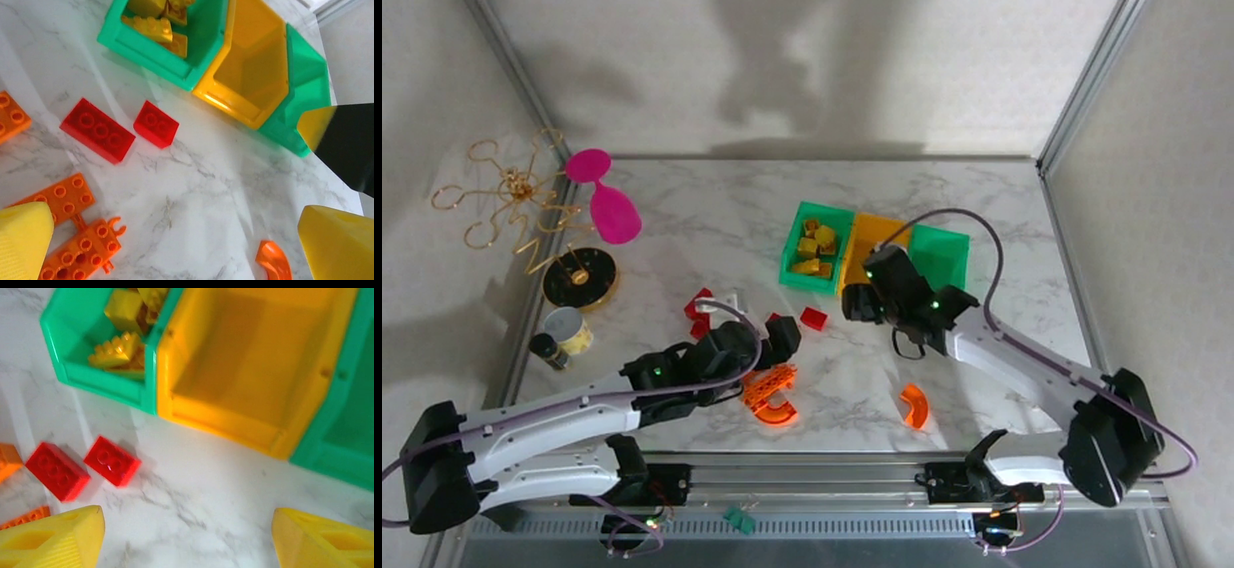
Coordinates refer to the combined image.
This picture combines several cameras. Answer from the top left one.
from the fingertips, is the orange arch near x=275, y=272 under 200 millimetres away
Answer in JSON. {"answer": false}
